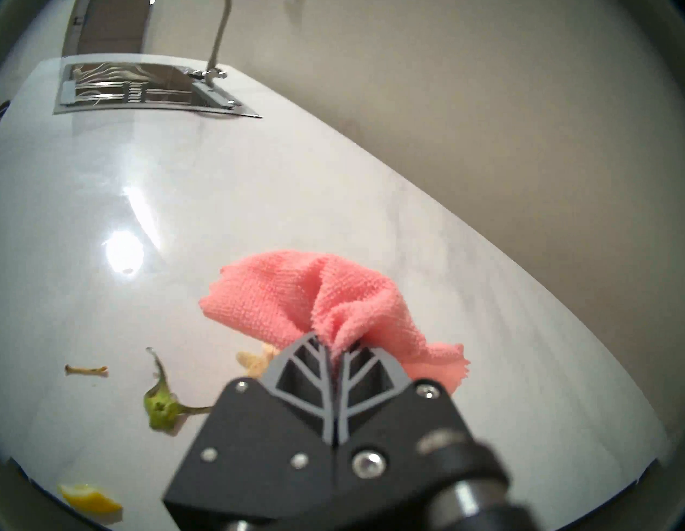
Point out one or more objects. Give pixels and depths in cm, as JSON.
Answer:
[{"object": "unlabelled pink cloth", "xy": [296, 299], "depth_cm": 11.8}]

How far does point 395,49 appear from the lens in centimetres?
72.3

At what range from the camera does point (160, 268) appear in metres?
0.206

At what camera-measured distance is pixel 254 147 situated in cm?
46.1

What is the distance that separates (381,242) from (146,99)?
0.595 meters

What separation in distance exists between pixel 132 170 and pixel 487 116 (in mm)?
795

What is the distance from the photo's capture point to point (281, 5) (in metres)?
0.897

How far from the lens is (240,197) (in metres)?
0.327

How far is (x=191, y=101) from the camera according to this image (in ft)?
1.847

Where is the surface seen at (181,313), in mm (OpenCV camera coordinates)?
(-121, 36, 187)

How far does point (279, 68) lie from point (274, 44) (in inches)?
4.51

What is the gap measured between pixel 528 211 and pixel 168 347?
2.683 feet

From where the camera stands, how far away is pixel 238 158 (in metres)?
0.405

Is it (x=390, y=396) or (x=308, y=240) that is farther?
(x=308, y=240)

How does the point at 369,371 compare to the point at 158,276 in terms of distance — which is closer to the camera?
the point at 369,371

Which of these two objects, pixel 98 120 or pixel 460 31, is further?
pixel 460 31

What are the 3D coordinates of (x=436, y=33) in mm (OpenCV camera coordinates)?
(270, -660, 638)

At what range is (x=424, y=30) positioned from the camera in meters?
0.652
